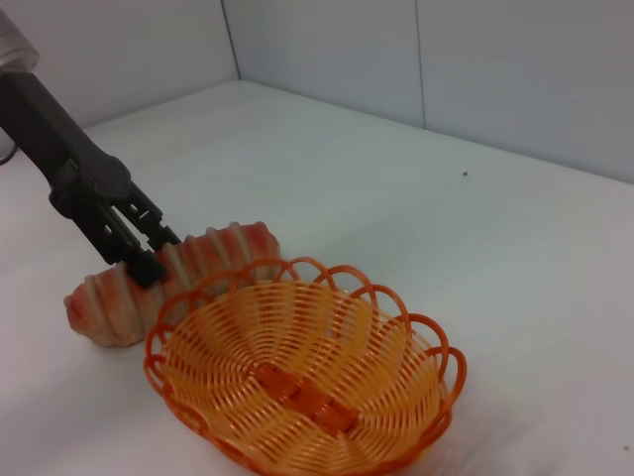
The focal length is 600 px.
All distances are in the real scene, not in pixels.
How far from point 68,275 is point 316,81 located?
0.417 meters

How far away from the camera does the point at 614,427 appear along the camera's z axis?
0.276 meters

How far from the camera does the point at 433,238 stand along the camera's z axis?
44.6 cm

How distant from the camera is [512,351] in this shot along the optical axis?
330 millimetres

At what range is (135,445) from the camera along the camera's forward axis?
0.316 metres

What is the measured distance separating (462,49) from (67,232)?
399 millimetres

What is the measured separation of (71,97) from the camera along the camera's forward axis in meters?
0.824

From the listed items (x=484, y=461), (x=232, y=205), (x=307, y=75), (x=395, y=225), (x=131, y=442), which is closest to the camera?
(x=484, y=461)

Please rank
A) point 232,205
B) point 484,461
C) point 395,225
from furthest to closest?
point 232,205 → point 395,225 → point 484,461

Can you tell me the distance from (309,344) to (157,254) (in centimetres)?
12.4

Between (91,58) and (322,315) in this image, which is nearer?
(322,315)

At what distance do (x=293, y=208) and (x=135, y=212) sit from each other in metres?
0.155

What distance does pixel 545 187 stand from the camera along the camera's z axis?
0.485m

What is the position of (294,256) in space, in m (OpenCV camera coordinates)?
(-0.022, 0.013, 0.457)

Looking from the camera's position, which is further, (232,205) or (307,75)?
(307,75)

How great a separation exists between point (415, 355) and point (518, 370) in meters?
0.054

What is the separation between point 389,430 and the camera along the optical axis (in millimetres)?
287

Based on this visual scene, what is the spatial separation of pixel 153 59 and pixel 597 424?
0.773 m

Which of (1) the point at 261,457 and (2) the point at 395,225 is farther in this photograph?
(2) the point at 395,225

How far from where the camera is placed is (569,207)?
0.452 metres

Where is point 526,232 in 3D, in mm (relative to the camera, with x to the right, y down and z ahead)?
(145, -5, 432)

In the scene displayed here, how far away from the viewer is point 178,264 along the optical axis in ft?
1.311

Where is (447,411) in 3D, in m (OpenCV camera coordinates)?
(0.054, 0.075, 0.263)
